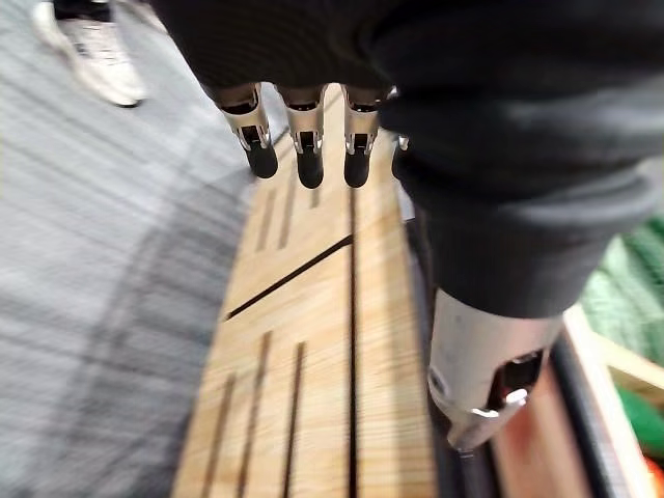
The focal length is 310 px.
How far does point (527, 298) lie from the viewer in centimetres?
6.7

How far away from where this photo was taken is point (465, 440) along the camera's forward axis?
0.099 metres

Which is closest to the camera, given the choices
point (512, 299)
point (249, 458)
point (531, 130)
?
point (531, 130)

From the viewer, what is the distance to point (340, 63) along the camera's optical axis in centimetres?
7.5

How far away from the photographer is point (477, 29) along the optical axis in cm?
4.4

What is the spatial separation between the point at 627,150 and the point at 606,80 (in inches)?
0.45

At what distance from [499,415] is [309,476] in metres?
0.308

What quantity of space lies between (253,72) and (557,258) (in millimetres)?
83

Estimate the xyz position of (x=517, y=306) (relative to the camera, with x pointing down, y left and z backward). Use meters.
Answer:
(0.010, -0.038, -0.068)

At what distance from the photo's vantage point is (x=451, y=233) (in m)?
0.066

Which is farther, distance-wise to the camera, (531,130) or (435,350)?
(435,350)

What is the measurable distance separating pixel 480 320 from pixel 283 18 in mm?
78

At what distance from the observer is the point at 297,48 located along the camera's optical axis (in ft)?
0.236

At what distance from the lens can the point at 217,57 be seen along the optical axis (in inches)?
3.12

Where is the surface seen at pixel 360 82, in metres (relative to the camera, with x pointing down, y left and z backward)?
(-0.046, -0.005, -0.081)

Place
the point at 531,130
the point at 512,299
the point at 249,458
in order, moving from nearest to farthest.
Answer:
the point at 531,130
the point at 512,299
the point at 249,458

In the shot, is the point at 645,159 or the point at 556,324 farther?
the point at 556,324

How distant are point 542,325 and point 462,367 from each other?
0.023 metres

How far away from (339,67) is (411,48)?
0.031 metres

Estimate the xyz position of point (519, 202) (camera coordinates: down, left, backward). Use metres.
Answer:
(-0.010, -0.032, -0.056)

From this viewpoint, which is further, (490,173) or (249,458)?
(249,458)

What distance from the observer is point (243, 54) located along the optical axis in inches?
3.01

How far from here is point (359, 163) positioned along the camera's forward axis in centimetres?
18.1
